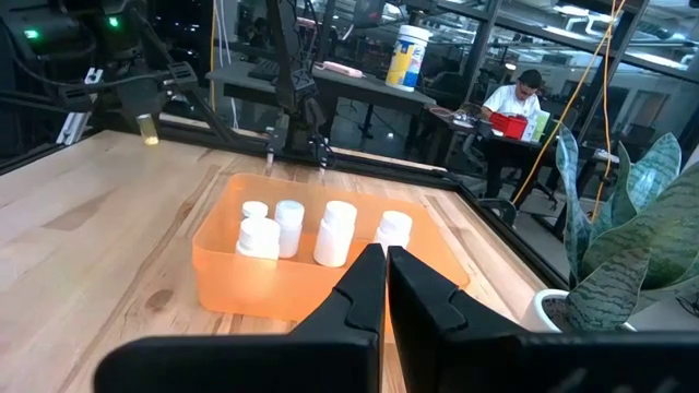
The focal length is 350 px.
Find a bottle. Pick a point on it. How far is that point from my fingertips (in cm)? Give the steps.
Where the fingertips would meet: pixel (389, 258), depth ≈ 10.9 cm
Bottle: pixel (335, 230), depth ≈ 40.4 cm
Forward = object depth - fingertip depth = 40.4 - 10.9 = 29.5 cm
Right of the fingertips ≈ -3.3 cm
Down from the fingertips ≈ 1.9 cm
Total distance = sqrt(forward^2 + right^2 + down^2) = sqrt(29.5^2 + (-3.3)^2 + 1.9^2) = 29.7 cm
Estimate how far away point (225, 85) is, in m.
1.175
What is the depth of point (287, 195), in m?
0.464
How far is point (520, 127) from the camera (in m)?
2.434
